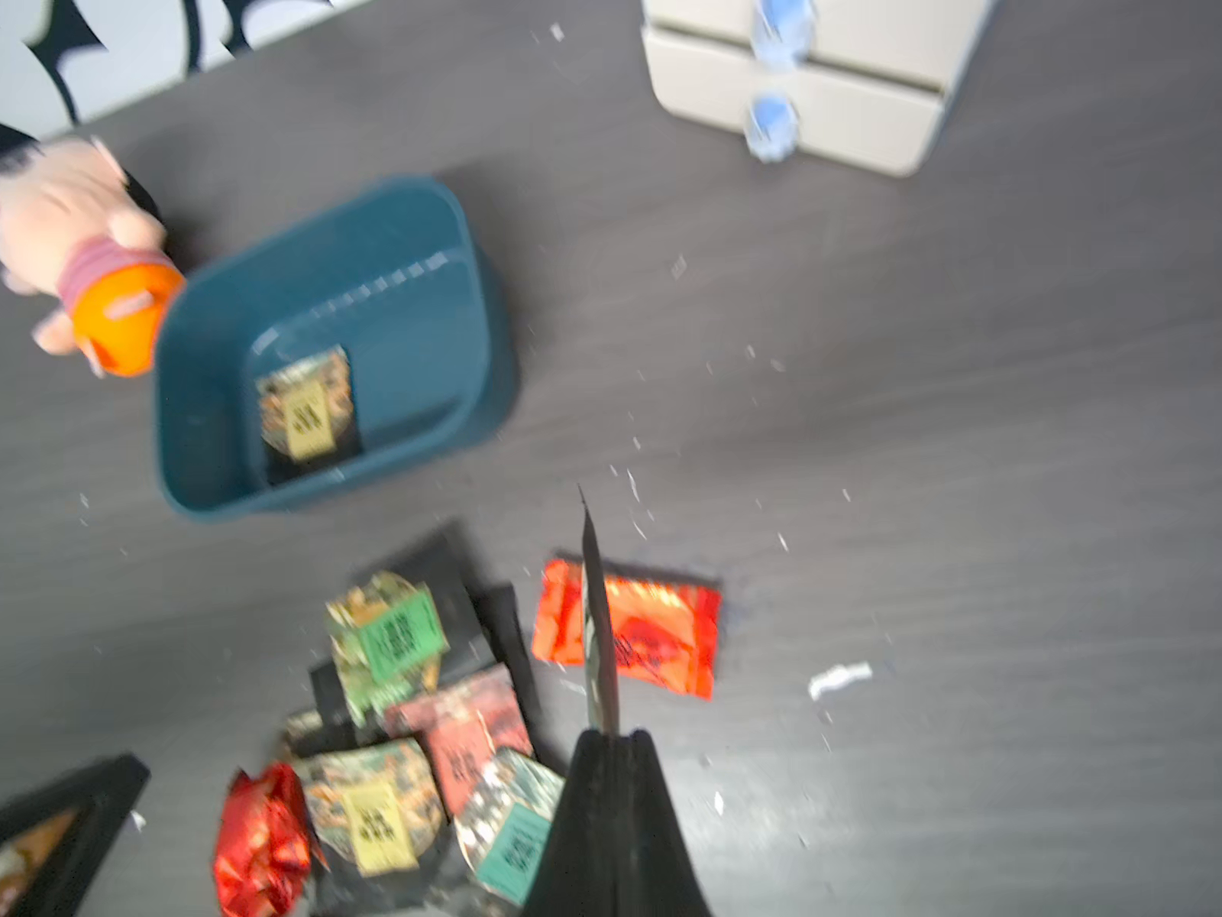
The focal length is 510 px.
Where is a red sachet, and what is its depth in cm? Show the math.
Location: (262, 854)
Opposite edges: (218, 839), (308, 839)
Span in pixels = 308 − 218 = 90 px
Actual span ≈ 5.2 cm
Depth = focal length × actual span ÷ span in pixels = 510 × 5.2 ÷ 90 = 29.5 cm
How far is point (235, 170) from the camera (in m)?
0.461
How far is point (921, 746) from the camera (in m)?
0.260
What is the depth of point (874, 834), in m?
0.260
